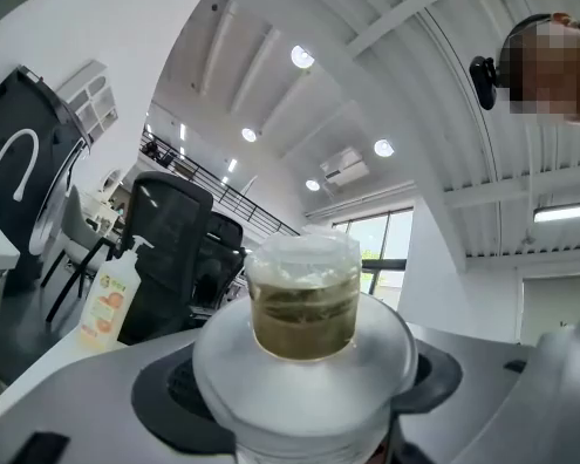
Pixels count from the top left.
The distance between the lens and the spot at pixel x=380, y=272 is 4.2 m.
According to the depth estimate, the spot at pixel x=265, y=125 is 5.5 m from the camera.
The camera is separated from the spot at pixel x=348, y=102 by 3.8 m.
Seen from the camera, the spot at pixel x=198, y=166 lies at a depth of 5.5 m.
